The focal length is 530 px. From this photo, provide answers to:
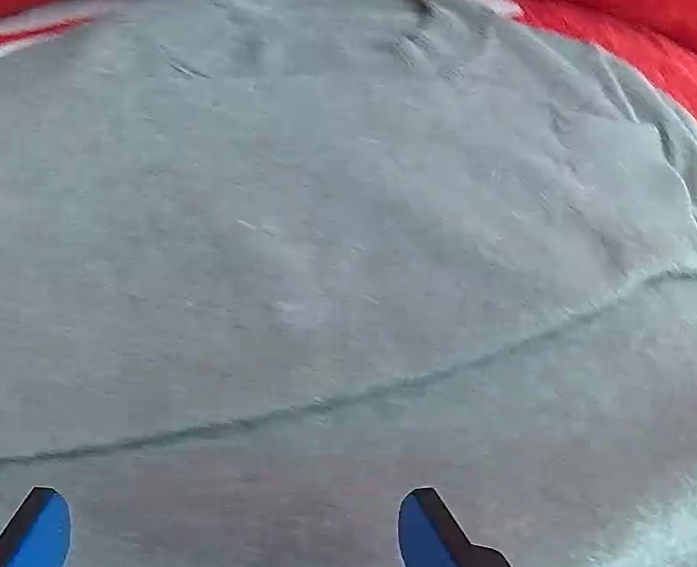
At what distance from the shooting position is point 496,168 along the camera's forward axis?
0.689 feet

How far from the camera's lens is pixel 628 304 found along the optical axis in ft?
0.66

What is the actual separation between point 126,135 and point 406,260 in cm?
10.9

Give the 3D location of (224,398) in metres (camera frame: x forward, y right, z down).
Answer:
(0.147, -0.035, 0.033)

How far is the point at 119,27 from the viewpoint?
0.649 ft

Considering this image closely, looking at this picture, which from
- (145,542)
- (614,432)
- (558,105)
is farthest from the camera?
(558,105)

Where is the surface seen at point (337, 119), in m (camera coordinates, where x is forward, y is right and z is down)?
(0.203, -0.002, -0.064)

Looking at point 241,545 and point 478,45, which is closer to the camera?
point 241,545

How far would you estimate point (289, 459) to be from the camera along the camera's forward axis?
5.80 inches

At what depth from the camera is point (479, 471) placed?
0.16 meters

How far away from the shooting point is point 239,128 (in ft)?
0.63

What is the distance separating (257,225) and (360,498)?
9.2 centimetres

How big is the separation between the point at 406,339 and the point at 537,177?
0.328ft

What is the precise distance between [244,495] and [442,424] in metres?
0.07

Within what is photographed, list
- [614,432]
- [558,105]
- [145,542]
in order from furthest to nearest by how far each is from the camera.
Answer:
[558,105] → [614,432] → [145,542]

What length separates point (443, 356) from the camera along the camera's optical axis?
0.557ft

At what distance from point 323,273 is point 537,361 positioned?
0.08m

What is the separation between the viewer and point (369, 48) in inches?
9.23

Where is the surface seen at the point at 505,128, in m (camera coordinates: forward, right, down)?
(0.224, 0.071, -0.068)

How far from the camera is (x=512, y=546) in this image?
0.15 meters

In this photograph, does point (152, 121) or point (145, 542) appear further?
point (152, 121)

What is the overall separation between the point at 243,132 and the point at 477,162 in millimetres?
92
